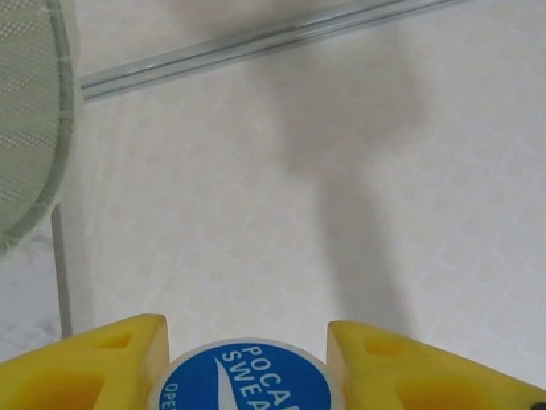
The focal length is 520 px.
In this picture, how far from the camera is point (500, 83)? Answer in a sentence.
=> Point (500, 83) lies at roughly 750 millimeters from the camera.
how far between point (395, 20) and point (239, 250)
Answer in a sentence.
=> The vector from point (395, 20) to point (239, 250) has a length of 423 millimeters.
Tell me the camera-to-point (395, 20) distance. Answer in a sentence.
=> Point (395, 20) is at a depth of 790 millimeters.
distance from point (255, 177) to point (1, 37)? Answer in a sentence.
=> The distance from point (255, 177) to point (1, 37) is 515 millimeters.
